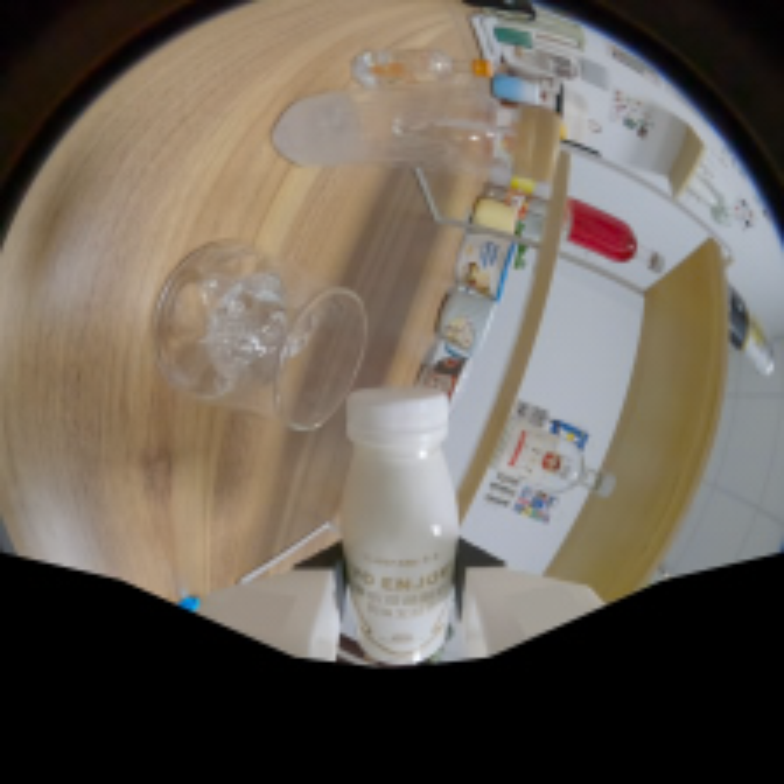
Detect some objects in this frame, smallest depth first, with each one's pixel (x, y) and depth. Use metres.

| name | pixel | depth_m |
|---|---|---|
| clear glass goblet | [236, 327] | 0.099 |
| red bottle | [593, 229] | 0.164 |
| clear bottle with label | [530, 453] | 0.178 |

